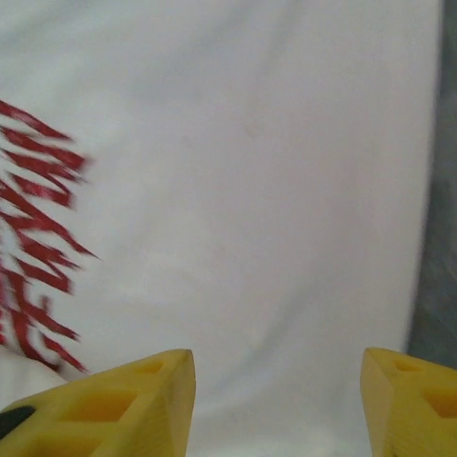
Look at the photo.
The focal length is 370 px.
Operator here: in the gripper camera, should I jog up or down to aim at the white cloth at 256,132?
Shift up, then it points at the white cloth at 256,132.

Give me the range from the camera to the white cloth at 256,132.
It's roughly 0.169 m from the lens.

Align with the graphic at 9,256: left or right?
Left, I think.

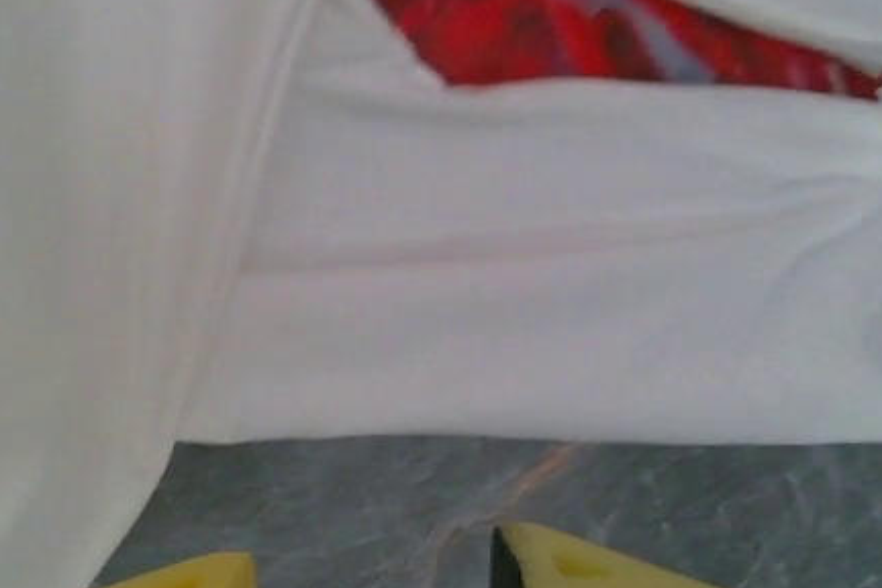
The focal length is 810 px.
Operator here: in the gripper camera, should I jog up or down to aim at the cloth at 92,178?
Shift up, then it points at the cloth at 92,178.

Give me the range from the camera to the cloth at 92,178.
It's roughly 0.182 m from the lens.

Align with the cloth at 92,178: left or right?
Left, I think.

